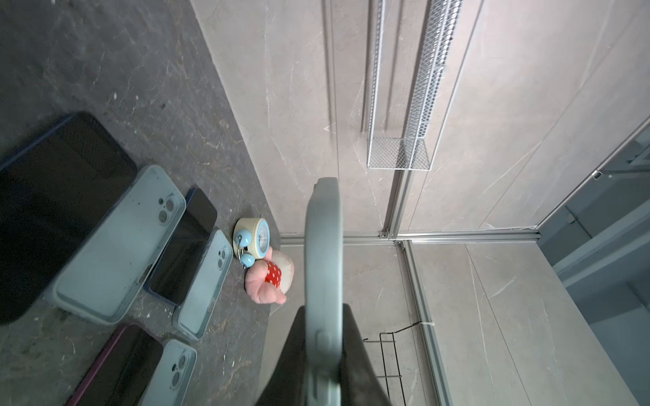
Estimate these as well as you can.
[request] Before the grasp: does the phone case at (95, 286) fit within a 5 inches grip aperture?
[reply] yes
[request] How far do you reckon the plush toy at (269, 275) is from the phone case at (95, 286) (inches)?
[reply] 13.6 inches
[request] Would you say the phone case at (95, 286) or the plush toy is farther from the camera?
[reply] the plush toy
